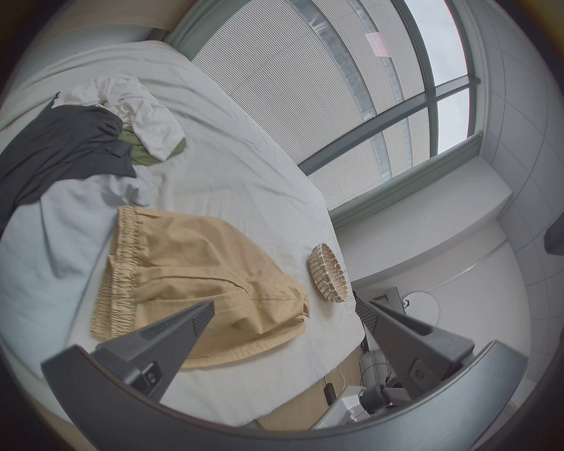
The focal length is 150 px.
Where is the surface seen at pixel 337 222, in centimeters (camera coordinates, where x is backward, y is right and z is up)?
(-194.1, 73.9, 3.7)

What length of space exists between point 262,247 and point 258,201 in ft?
0.58

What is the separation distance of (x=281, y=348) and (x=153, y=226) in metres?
0.38

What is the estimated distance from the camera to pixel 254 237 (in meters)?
0.44

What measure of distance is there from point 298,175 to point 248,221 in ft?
2.83

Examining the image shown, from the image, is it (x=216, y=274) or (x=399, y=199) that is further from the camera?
(x=399, y=199)

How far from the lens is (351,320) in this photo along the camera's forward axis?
2.508 ft

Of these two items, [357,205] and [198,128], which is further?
[357,205]

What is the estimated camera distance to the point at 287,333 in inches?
12.14

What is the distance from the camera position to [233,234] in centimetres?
31.9

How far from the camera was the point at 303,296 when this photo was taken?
1.262 feet

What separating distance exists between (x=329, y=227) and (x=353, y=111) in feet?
3.53

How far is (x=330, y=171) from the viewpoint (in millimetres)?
1471

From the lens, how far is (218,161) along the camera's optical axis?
0.44 meters

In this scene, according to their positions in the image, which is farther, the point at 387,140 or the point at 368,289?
the point at 368,289

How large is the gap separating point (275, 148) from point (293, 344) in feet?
3.64

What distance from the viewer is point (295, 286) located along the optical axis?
0.41 meters

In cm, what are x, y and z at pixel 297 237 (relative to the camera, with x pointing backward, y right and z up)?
(-65.5, 6.9, -5.2)

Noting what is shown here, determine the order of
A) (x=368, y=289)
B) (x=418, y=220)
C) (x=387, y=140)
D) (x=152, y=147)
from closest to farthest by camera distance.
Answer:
(x=152, y=147) < (x=387, y=140) < (x=418, y=220) < (x=368, y=289)

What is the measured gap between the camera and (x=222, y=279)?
0.18 meters

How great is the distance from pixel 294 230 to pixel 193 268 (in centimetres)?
53.1

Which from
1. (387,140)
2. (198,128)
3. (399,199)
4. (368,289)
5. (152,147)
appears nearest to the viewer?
(152,147)

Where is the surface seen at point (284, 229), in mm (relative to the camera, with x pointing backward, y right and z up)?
(-598, 14, -17)
